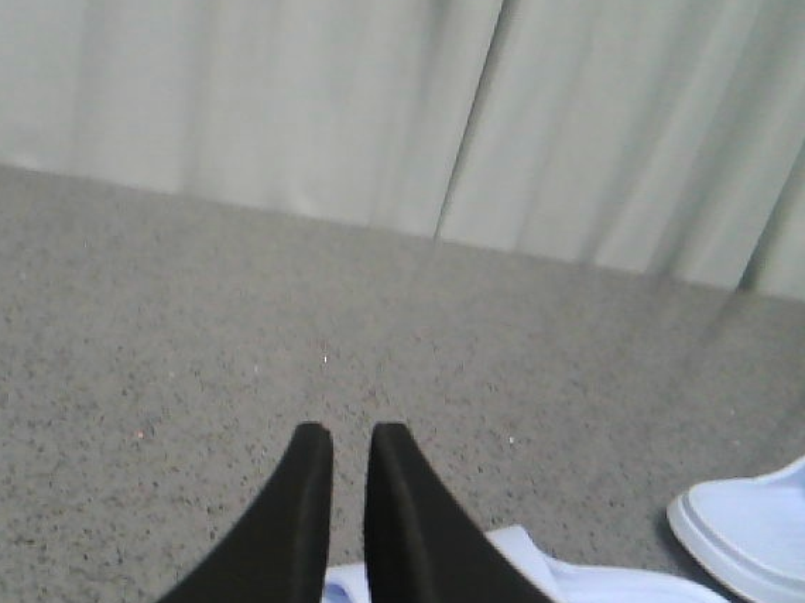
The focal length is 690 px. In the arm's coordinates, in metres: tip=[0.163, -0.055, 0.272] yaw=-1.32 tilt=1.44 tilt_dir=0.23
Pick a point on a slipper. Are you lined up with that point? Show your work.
Slipper: pixel (740, 526)
Where the gripper would land if lowered straight down: below the picture
Error right in the picture ≈ 0.259 m
Error up in the picture ≈ 0.185 m
Picture right, in the arm's axes = (cos(yaw), sin(yaw)) = (cos(-1.32), sin(-1.32)) = (0.248, -0.969)
Picture up, in the arm's axes = (-sin(yaw), cos(yaw)) = (0.969, 0.248)
Move = error right × picture right + error up × picture up = 0.259 × (0.248, -0.969) + 0.185 × (0.969, 0.248) = (0.243, -0.205) m
Goal = tip + move = (0.163, -0.055) + (0.243, -0.205) = (0.406, -0.260) m
Distance to move = √(0.243² + (-0.205)²) = 0.318 m
Lined up (within 0.02 m)? 0.318 ≥ 0.02, so no
